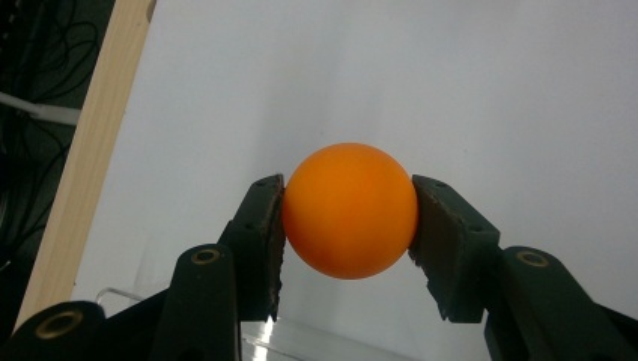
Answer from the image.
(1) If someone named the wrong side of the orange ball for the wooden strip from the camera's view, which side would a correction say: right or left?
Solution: left
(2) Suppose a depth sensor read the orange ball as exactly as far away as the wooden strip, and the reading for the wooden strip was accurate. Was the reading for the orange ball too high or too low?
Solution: too high
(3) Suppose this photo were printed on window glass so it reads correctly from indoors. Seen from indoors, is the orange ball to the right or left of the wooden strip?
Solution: right
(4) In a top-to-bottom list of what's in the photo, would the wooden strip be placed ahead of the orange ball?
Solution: no
